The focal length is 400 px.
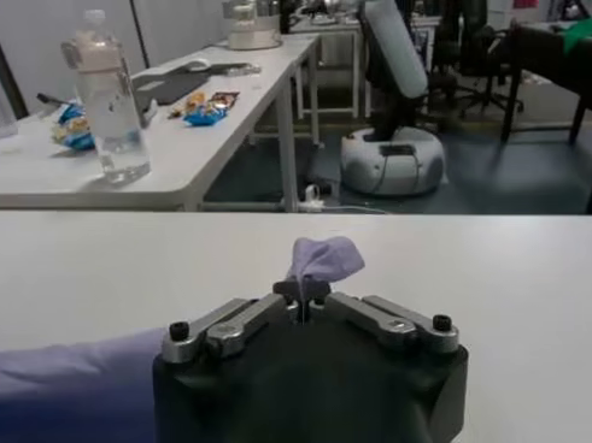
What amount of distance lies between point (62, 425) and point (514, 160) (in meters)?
2.843

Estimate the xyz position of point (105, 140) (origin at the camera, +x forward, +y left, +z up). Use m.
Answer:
(0.584, 0.273, 0.117)

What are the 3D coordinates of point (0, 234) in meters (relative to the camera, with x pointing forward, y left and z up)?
(0.497, 0.359, -0.015)

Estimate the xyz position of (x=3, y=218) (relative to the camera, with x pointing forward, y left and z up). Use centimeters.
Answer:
(53.2, 38.1, 0.4)

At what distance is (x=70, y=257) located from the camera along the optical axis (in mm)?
440

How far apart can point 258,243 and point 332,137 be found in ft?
9.473

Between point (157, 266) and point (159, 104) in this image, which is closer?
point (157, 266)

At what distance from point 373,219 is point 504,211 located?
1.859 metres

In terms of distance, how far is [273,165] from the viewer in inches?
110.92

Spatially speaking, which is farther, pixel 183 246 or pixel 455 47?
pixel 455 47

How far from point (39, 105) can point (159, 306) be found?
2.109 meters

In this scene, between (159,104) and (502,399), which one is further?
(159,104)

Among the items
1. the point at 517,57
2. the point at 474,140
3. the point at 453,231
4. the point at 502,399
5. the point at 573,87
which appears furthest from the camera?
the point at 474,140

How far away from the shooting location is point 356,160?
214.8 centimetres

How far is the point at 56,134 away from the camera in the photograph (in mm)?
845

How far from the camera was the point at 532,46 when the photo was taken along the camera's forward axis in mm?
2276

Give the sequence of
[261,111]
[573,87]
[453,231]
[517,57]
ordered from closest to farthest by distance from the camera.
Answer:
[453,231] < [261,111] < [573,87] < [517,57]

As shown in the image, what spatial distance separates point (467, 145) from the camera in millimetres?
2845

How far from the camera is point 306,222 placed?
1.524 feet

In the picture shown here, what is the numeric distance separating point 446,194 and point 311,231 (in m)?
1.981

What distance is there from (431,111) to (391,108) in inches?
59.77

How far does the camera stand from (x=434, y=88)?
329.2 cm

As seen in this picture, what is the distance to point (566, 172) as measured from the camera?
2.356 metres
